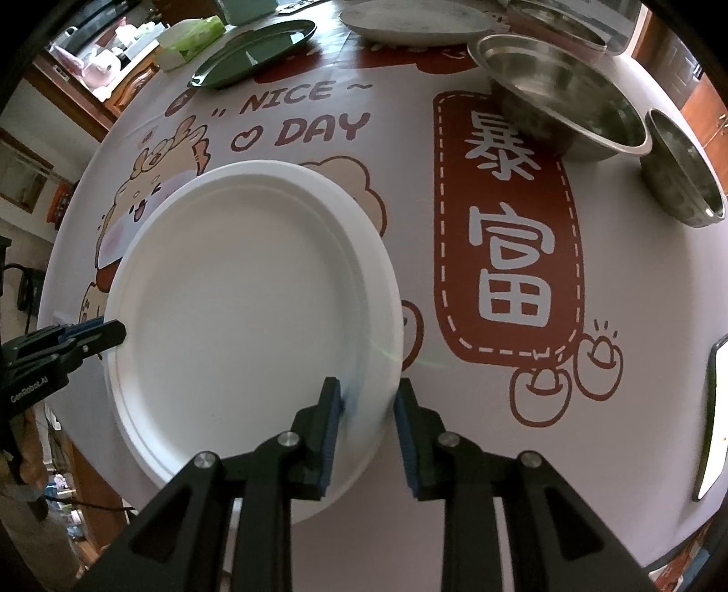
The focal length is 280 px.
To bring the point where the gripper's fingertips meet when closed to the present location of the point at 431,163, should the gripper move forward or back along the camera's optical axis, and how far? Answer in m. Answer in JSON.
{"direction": "forward", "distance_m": 0.023}

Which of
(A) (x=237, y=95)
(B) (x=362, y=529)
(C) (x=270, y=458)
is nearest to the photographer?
(C) (x=270, y=458)

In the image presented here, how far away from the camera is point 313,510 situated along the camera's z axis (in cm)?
10.7

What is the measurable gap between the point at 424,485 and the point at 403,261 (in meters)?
0.109

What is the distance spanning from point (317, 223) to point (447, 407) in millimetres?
114

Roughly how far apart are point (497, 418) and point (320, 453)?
9.3 centimetres

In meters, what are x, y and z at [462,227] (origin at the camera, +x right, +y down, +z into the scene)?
(0.054, -0.048, 0.142)

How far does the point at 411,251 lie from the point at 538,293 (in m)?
0.074

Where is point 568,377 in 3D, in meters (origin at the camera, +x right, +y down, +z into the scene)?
(0.111, 0.035, 0.118)

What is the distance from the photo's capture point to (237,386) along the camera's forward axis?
141 millimetres

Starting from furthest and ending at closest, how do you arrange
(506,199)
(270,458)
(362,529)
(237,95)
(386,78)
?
(237,95)
(386,78)
(506,199)
(362,529)
(270,458)

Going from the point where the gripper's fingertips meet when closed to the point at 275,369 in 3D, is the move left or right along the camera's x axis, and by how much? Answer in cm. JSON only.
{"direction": "left", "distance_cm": 4.8}

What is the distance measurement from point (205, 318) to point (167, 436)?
0.089m

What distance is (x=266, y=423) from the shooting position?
0.135 metres

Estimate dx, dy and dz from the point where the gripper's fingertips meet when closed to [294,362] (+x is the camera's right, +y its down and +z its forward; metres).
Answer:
(-0.037, -0.012, 0.009)

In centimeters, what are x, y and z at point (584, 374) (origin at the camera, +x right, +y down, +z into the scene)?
(12.3, 3.4, 11.7)

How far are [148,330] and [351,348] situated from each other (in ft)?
0.510

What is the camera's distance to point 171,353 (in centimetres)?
15.2

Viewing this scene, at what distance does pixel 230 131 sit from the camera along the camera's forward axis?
0.621 ft

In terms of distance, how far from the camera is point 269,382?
139mm

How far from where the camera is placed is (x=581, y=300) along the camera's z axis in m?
0.124

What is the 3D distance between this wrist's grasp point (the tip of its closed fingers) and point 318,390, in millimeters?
24

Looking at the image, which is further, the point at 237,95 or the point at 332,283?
the point at 237,95

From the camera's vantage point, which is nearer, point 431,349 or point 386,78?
point 431,349

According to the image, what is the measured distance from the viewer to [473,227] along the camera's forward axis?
141mm

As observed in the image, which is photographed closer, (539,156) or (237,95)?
(539,156)

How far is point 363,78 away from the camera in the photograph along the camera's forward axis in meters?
0.180
